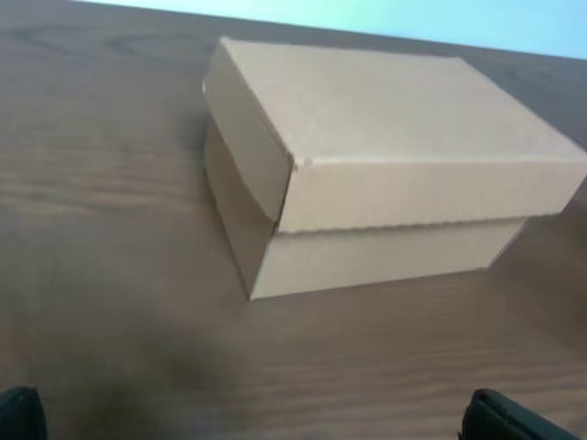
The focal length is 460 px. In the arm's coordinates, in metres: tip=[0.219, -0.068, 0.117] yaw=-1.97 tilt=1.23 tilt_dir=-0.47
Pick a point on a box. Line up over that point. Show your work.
Box: at (384, 167)
Where the gripper would land: below the image
Error right in the image: about 0.070 m
Error up in the image: about 0.137 m
Image right, in the arm's axes = (cos(yaw), sin(yaw)) = (cos(-1.97), sin(-1.97)) = (-0.389, -0.921)
Image up, in the arm's axes = (-sin(yaw), cos(yaw)) = (0.921, -0.389)
Move = error right * image right + error up * image up = 0.070 * (-0.389, -0.921) + 0.137 * (0.921, -0.389) = (0.099, -0.118) m
Goal = tip + move = (0.219, -0.068) + (0.099, -0.118) = (0.318, -0.186) m
Distance to move = sqrt(0.099^2 + (-0.118)^2) = 0.154 m
Already lined up (within 0.02 m)? 0.154 >= 0.02, so no
